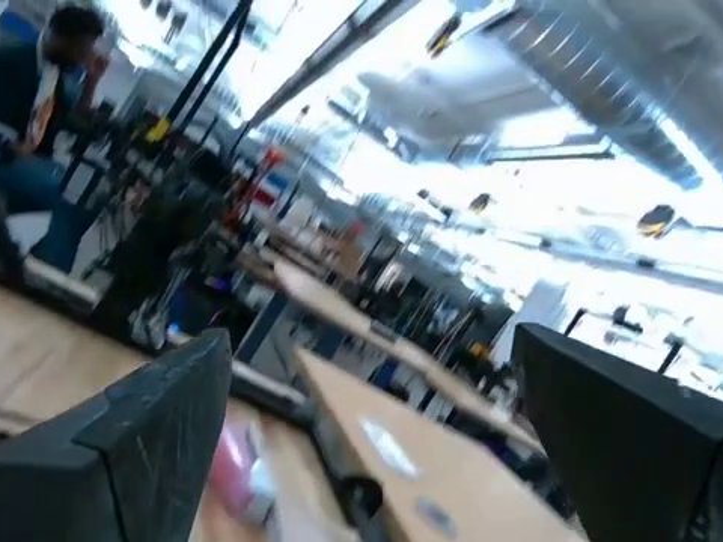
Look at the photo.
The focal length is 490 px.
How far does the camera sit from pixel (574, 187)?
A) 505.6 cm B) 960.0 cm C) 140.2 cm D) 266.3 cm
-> A) 505.6 cm
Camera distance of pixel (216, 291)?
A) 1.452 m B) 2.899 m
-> B) 2.899 m
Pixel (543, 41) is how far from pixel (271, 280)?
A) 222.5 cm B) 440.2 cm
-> A) 222.5 cm
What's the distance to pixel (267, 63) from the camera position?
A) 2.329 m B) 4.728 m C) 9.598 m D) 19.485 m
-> B) 4.728 m
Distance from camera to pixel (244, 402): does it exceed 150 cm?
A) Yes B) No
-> B) No
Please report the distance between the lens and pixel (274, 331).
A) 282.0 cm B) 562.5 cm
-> A) 282.0 cm
